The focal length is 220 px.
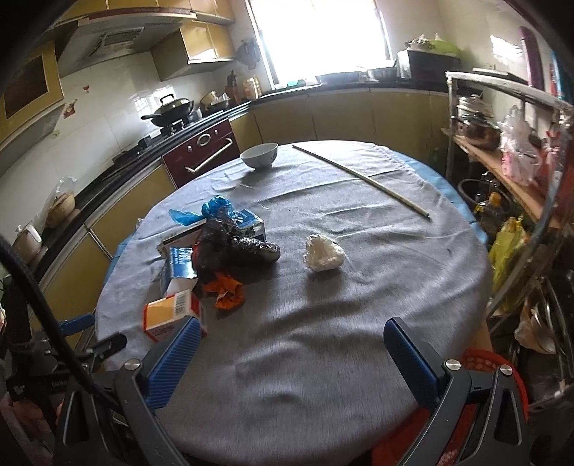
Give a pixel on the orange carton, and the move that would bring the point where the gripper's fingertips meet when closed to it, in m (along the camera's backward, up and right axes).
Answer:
(169, 315), offset (-0.111, -0.043, -0.154)

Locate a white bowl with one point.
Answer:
(259,155)

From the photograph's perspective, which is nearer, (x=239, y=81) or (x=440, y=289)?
(x=440, y=289)

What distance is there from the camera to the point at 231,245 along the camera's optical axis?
0.292 meters

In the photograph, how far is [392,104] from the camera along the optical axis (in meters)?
1.106

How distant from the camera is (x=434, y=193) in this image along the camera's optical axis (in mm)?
337

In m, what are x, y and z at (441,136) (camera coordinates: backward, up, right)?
(-1.100, 0.808, 1.039)

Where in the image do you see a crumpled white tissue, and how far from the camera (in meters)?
(324,255), 0.285 meters

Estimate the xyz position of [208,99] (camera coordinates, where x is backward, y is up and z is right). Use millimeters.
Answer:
(-1480, 1334, -710)

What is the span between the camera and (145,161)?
0.663 m

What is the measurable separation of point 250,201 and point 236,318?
0.294m

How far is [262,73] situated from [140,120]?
121.3cm

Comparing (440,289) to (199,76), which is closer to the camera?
(440,289)

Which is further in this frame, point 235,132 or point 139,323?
point 235,132

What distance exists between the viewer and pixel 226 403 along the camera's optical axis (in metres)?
0.194

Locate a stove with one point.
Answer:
[156,134]

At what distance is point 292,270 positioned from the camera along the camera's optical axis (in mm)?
314

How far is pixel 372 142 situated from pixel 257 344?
5.003 feet

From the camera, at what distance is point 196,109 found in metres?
1.487

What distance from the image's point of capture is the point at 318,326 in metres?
0.242

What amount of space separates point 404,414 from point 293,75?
2.349m

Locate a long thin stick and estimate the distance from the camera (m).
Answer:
(371, 181), 0.433 m
